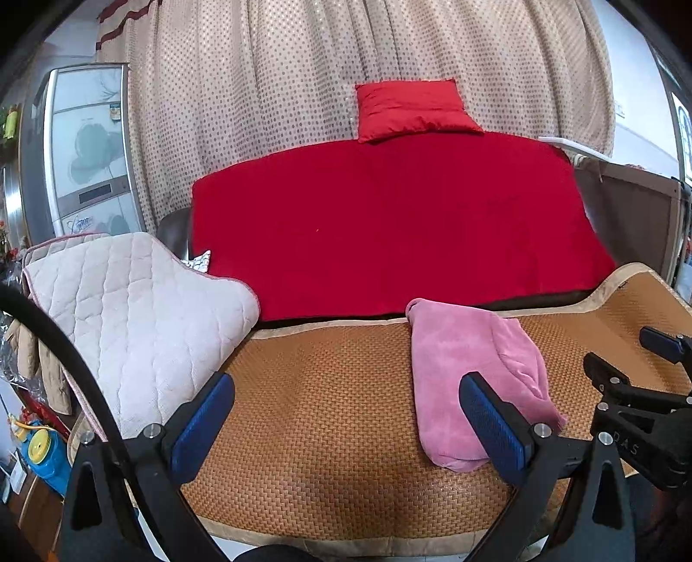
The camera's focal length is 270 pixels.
Question: Which is closer: the spot at (177, 176), the spot at (530, 234)?
Answer: The spot at (530, 234)

Question: From where this photo was taken, how far away is the spot at (378, 166)? Measure in meters.
Answer: 0.727 m

Question: How far away from the viewer does the spot at (342, 245) sit? Measure in meters.
Answer: 0.720 m

Question: Measure the spot at (415, 145) to the spot at (530, 234), straight line. Measure in meters.
Answer: 0.436 m

Question: Measure how far the spot at (315, 78) and the spot at (435, 273) are from each other. Measure in meters.
Answer: 0.888 m

